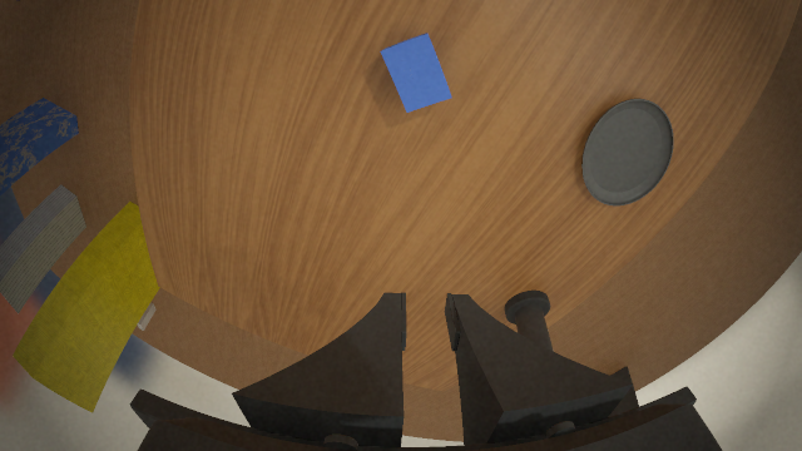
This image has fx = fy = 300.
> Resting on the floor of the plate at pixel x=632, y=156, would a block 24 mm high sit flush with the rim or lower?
no
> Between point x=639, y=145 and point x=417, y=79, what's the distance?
316 mm
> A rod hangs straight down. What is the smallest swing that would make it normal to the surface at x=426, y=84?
0°
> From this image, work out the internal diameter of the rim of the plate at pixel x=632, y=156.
158 mm
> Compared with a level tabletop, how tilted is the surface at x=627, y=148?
0°
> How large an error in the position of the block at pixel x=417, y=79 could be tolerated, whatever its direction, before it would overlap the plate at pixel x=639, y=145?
182 mm
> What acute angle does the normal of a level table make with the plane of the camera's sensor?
51°
